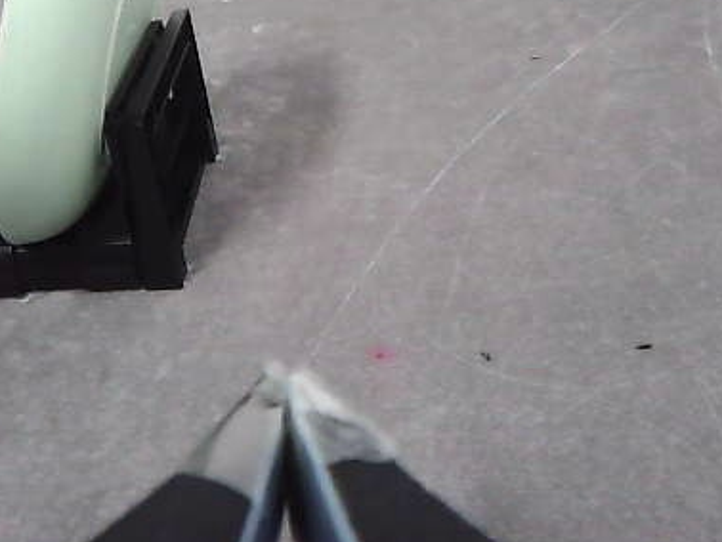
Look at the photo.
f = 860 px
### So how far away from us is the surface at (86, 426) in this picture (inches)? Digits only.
11.6

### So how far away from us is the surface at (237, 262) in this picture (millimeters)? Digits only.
367

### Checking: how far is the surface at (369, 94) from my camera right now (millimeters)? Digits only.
486

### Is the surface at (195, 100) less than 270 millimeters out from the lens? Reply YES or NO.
NO

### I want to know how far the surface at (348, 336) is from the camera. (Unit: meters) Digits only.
0.323

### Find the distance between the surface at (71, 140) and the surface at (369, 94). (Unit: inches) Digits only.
9.0

